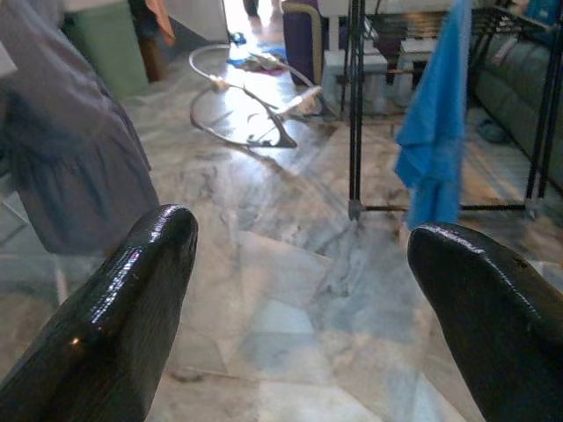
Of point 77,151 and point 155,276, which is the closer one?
point 155,276

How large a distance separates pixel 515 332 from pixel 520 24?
1506 mm

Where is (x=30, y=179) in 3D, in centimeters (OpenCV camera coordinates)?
(-57.6, -6.8, 80.2)

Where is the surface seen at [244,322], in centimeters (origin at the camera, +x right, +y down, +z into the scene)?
(-10.5, 30.4, 95.1)

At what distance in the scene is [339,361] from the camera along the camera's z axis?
2.792 ft

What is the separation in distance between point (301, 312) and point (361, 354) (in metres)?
0.191

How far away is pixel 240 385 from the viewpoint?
32.60 inches

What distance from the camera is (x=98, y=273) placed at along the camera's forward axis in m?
0.067

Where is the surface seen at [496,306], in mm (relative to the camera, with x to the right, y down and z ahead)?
(41, 19, 67)

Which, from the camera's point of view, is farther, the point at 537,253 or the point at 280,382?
the point at 537,253

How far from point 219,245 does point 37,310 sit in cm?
55.5

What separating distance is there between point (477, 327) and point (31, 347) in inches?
3.23

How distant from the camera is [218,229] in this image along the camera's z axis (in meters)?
1.248

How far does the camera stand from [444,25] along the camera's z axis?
0.564 meters

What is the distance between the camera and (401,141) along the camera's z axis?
2.004ft

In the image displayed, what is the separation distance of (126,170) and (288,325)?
579 millimetres

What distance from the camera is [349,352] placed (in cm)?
86.8

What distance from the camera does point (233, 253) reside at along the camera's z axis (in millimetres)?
1152

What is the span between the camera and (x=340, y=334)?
35.65 inches

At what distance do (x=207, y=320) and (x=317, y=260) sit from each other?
0.372m

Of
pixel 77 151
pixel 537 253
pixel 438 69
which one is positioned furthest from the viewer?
pixel 537 253

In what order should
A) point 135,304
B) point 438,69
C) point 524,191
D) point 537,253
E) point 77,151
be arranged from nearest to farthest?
1. point 135,304
2. point 438,69
3. point 77,151
4. point 537,253
5. point 524,191

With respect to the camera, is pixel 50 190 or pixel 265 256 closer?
pixel 50 190
